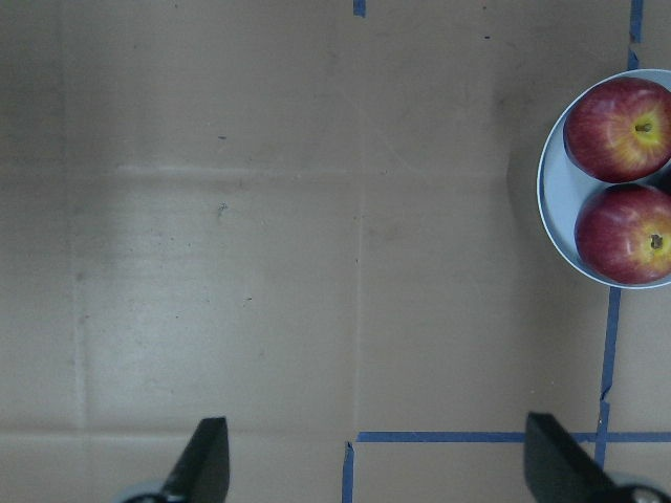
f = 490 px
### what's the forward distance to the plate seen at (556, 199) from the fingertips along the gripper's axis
About 26.9 cm

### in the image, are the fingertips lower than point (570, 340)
Yes

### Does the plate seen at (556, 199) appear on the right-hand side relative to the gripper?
Yes

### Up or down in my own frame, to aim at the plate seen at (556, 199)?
Up

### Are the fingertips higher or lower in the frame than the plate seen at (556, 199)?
Lower

